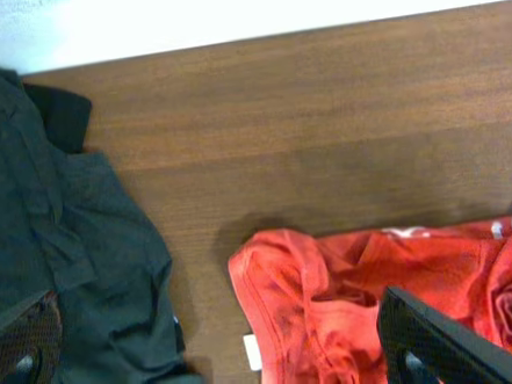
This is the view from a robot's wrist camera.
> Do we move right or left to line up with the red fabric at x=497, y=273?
right
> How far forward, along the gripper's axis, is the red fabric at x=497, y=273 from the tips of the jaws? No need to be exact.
roughly 0.21 m
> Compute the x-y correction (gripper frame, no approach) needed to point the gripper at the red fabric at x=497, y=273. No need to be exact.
0.26 m right / 0.17 m down
